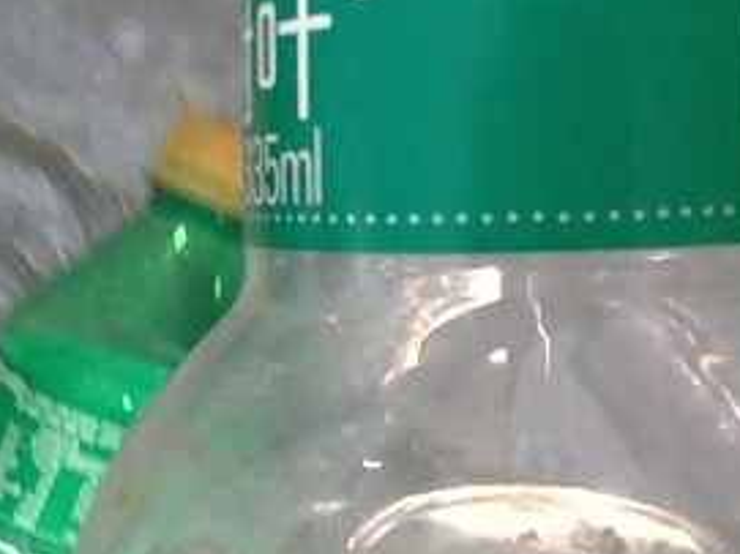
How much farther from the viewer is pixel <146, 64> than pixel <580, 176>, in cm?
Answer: roughly 23 centimeters
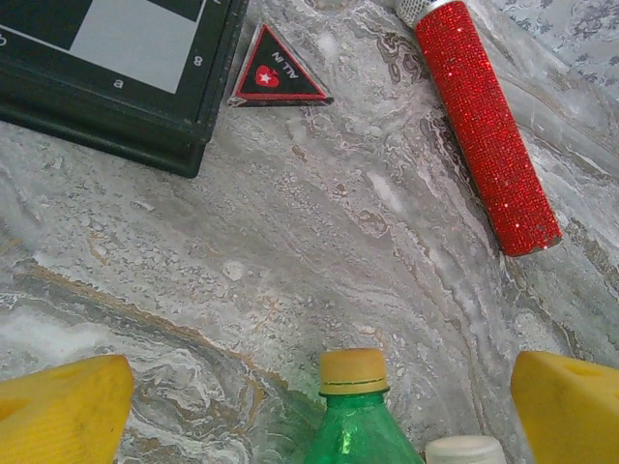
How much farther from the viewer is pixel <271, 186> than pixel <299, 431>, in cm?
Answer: roughly 3 centimeters
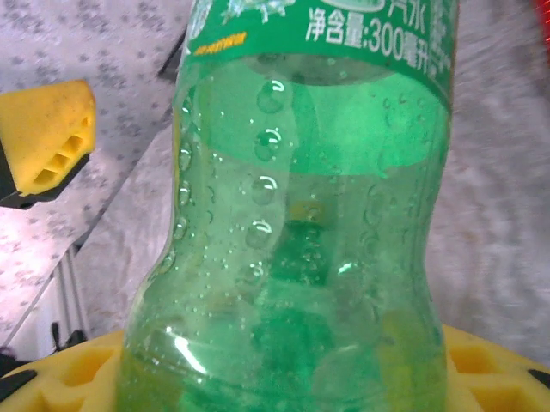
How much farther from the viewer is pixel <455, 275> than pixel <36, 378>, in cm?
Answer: roughly 15 centimeters
